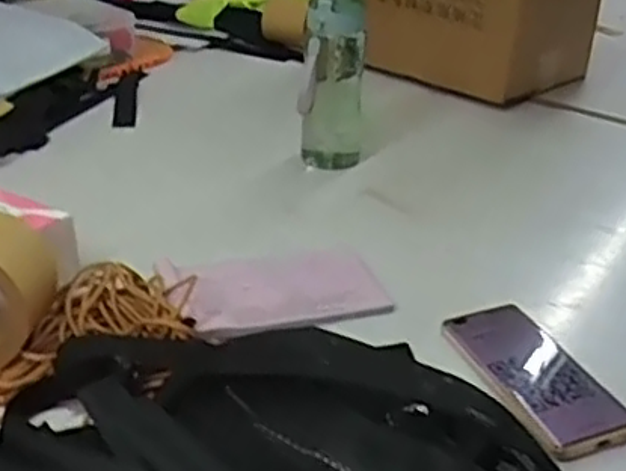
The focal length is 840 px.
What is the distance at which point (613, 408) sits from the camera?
622 millimetres

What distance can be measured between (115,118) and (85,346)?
1.732 feet

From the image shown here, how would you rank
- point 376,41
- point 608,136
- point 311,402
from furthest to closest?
point 376,41 → point 608,136 → point 311,402

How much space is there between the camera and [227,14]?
143.5 cm

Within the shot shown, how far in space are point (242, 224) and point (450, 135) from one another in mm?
506

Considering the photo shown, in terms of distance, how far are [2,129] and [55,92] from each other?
10.3 cm

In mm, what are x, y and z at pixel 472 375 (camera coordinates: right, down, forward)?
(125, 109, 665)

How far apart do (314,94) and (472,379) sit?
1.300 ft

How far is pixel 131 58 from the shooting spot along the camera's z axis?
49.14 inches

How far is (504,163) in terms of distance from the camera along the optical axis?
48.87 inches

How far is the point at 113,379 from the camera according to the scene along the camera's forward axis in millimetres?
590

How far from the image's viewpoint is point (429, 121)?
4.076 ft

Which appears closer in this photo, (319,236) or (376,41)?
(319,236)

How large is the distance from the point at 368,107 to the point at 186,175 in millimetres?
395

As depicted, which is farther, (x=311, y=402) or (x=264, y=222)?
(x=264, y=222)

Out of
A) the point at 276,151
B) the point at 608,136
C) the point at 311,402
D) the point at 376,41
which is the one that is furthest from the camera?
the point at 376,41

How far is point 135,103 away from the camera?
113.2 cm

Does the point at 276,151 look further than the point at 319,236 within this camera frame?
Yes

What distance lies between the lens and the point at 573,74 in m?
1.290

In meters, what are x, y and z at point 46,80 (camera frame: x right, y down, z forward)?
(-0.349, -0.202, 1.085)

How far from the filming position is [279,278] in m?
0.762

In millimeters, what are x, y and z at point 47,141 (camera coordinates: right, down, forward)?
(-325, -115, 1020)

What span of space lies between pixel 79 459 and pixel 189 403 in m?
0.077
